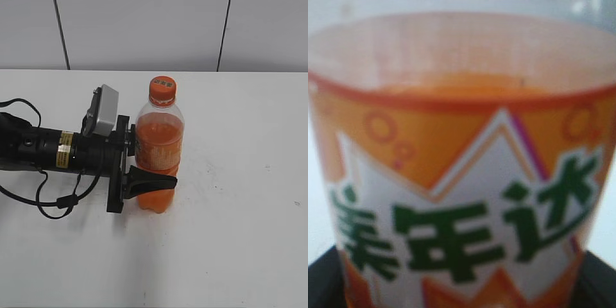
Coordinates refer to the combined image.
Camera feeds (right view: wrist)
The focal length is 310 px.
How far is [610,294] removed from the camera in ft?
0.241

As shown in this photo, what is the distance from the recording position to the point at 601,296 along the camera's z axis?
0.243 ft

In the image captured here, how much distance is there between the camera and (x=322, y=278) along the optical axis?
0.076 metres

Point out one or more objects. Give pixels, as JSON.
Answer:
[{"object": "label", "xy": [467, 212]}]

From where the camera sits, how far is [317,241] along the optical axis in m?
0.226

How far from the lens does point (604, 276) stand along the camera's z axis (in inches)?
3.14

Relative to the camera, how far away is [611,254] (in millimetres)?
213

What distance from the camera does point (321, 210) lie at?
0.253 metres

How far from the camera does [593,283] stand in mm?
78
